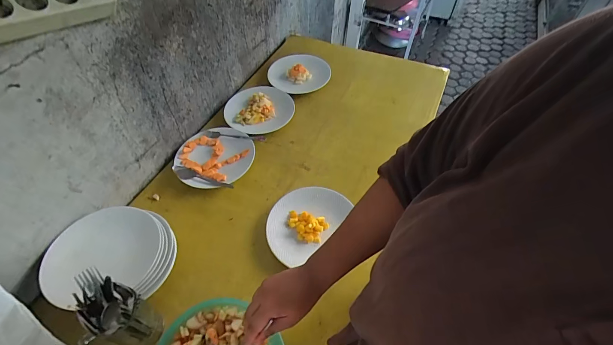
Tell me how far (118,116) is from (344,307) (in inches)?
23.21

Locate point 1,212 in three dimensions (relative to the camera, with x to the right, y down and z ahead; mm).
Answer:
(-492, 65, 502)

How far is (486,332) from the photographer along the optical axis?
172 millimetres

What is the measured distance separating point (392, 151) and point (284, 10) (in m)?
0.636

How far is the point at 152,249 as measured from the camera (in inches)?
25.12

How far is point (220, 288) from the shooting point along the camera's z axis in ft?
2.064

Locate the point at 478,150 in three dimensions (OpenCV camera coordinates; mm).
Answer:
(136, -17, 247)

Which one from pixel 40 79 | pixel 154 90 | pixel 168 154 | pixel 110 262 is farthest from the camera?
pixel 168 154

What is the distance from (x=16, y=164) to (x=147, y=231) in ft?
0.779

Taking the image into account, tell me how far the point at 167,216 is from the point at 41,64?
1.204ft

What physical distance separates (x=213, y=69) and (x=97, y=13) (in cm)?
35.9

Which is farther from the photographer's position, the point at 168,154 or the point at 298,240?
the point at 168,154

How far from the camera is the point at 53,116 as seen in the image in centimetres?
52.0

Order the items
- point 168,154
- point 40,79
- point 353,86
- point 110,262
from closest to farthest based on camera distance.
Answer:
1. point 40,79
2. point 110,262
3. point 168,154
4. point 353,86

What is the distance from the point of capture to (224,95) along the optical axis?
37.39 inches

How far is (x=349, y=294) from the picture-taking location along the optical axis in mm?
591

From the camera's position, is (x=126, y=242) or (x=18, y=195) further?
(x=126, y=242)

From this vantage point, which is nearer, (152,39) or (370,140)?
(152,39)

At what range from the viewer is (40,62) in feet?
1.559

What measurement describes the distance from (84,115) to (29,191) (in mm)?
157

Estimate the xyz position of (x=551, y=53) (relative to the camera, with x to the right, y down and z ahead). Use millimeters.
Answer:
(171, -82, 217)

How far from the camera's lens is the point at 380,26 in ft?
6.371

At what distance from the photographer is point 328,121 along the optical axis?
91.0 centimetres
